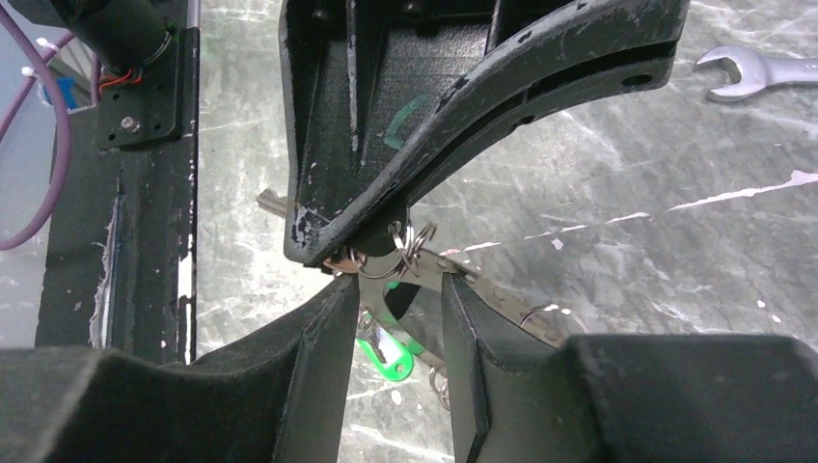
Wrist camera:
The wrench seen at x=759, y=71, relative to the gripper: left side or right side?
The answer is right.
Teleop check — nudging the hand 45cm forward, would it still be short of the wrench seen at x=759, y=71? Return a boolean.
False
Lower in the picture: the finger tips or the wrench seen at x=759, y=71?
The finger tips are lower in the picture.
